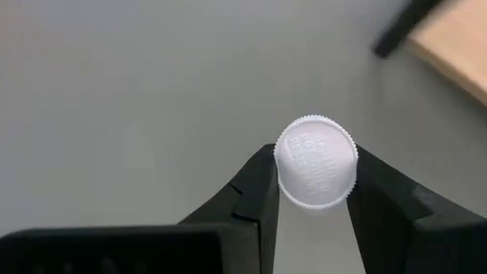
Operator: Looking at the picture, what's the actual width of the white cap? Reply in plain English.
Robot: The real-world width of the white cap is close to 2.4 centimeters.
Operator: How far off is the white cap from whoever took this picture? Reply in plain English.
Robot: The z-distance from the camera to the white cap is 9.4 centimeters.
